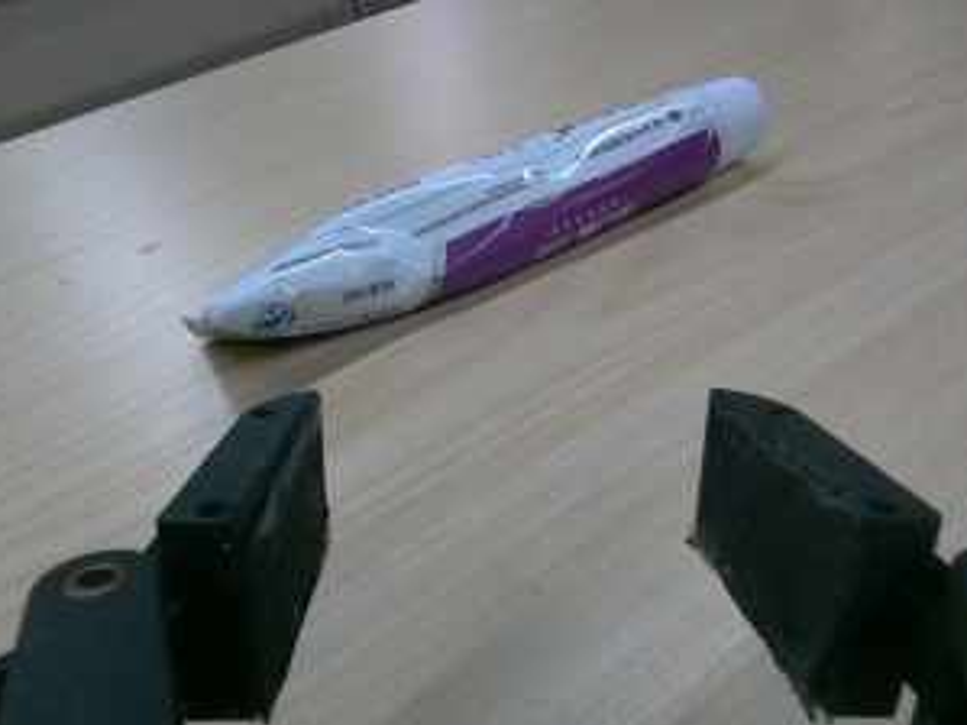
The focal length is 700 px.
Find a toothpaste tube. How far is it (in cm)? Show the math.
Position in the image: (502, 208)
Endpoints: (458, 167), (499, 276)
Size in the image = sqrt((499 - 458)^2 + (276 - 167)^2) = 116 px
Actual size: about 3.5 cm
Distance = focal length * actual size / size in the image = 700 * 3.5 / 116 = 21.1 cm
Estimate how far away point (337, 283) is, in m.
0.19
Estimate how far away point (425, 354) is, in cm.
19.6
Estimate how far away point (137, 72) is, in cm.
140.4
